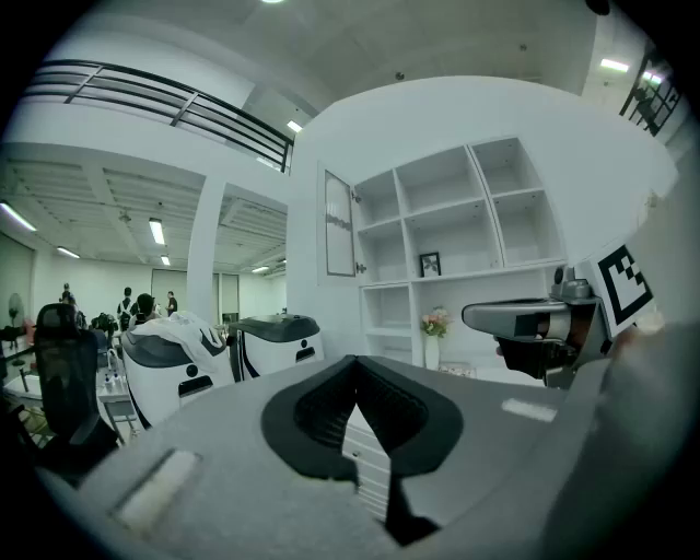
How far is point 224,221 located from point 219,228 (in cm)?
34.8

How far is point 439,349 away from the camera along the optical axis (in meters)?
0.780

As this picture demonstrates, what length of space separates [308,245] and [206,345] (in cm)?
119.0

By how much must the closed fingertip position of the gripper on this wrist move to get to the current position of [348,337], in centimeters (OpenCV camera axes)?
(-2.8, 41.1, 111.4)

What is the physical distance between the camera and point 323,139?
61.13 inches

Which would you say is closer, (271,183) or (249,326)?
(249,326)

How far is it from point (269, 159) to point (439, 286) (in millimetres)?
2509

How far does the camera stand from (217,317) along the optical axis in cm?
505.5

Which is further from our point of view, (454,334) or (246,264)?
(246,264)

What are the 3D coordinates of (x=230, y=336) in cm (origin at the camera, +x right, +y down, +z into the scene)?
(-88.7, 43.6, 101.8)

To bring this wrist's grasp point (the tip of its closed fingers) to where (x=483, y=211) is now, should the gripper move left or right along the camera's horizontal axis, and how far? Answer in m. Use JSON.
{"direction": "right", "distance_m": 0.614}

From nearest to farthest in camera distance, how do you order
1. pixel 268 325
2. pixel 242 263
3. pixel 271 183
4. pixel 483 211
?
1. pixel 483 211
2. pixel 268 325
3. pixel 271 183
4. pixel 242 263

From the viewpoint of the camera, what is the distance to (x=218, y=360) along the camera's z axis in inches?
23.94

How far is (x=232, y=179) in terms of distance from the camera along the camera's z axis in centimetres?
128.9

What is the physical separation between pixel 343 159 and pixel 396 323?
4.826 feet

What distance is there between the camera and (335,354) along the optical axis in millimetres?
1297

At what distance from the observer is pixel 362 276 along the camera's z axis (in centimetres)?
92.0

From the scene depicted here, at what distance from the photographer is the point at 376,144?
1.133 meters

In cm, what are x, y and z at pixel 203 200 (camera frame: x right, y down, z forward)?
(-129.2, -67.4, 108.9)

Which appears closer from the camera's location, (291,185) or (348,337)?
(348,337)

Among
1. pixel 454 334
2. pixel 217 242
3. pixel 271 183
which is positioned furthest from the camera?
pixel 217 242

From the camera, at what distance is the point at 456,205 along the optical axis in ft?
2.047

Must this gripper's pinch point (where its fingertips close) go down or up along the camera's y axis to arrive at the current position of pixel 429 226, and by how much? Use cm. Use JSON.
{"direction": "up", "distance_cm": 34.1}

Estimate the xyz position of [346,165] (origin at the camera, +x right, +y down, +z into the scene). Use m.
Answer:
(-0.043, -1.002, 1.317)

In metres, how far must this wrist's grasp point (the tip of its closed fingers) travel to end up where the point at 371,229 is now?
0.862

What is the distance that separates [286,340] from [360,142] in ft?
5.506

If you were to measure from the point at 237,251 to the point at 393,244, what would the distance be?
4.109m
